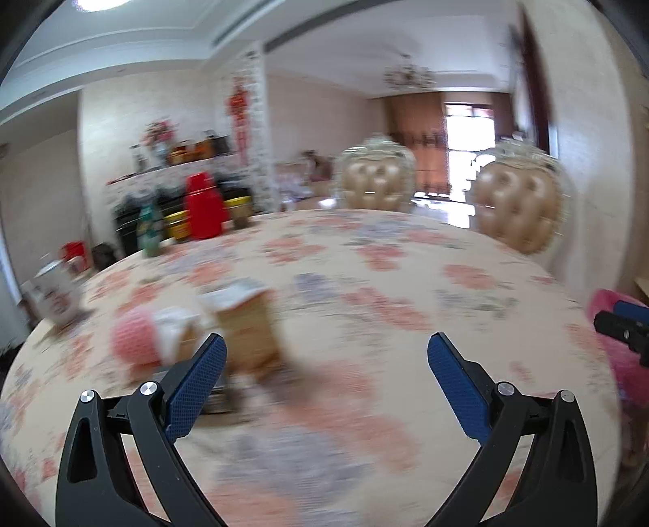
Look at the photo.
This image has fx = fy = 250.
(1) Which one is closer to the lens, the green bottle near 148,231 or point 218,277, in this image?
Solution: point 218,277
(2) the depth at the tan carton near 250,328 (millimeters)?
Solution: 217
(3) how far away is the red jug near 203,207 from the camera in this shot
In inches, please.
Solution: 30.9
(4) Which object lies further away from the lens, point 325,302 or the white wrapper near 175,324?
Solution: point 325,302
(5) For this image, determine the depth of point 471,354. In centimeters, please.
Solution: 23.8
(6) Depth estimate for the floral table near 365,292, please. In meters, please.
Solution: 0.396
